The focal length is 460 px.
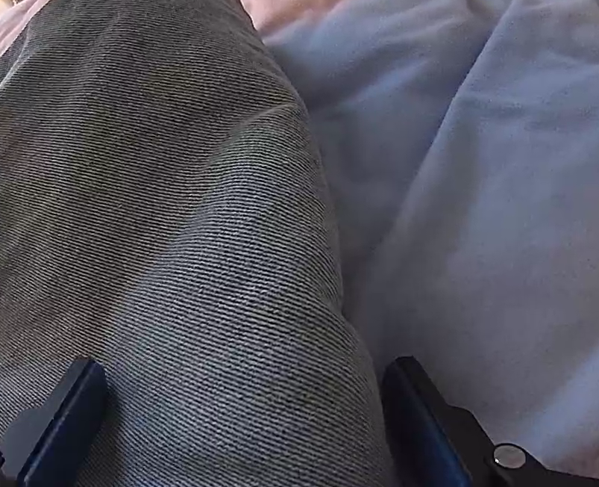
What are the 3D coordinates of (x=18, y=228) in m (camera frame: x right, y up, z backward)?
(-0.091, 0.005, -0.129)

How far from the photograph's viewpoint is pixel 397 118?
154 millimetres

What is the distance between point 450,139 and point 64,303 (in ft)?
0.424

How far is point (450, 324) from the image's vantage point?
11.6 cm

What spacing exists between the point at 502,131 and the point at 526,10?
7.1 cm

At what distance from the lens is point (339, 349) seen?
0.302 ft

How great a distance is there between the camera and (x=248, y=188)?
0.110 meters

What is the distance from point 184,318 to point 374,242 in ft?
0.206

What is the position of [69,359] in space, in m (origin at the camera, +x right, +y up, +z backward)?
(-0.061, -0.032, -0.110)

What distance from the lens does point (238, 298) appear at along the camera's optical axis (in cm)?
9.6

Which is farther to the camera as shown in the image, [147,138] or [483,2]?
[483,2]

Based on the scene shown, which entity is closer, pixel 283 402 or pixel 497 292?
pixel 283 402

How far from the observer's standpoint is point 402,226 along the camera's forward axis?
134 mm

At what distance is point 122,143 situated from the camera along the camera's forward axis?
0.124 metres

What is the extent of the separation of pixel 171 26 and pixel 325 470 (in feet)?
0.439

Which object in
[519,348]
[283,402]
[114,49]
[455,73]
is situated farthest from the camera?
[455,73]

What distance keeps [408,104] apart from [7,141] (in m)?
0.144

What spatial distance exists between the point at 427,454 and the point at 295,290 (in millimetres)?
45

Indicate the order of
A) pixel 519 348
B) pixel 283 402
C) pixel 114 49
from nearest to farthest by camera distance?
pixel 283 402, pixel 519 348, pixel 114 49

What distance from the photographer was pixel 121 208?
0.120 metres

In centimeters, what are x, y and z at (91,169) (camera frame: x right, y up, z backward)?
(-6.1, 2.2, -12.4)

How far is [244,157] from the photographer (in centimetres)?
11.6
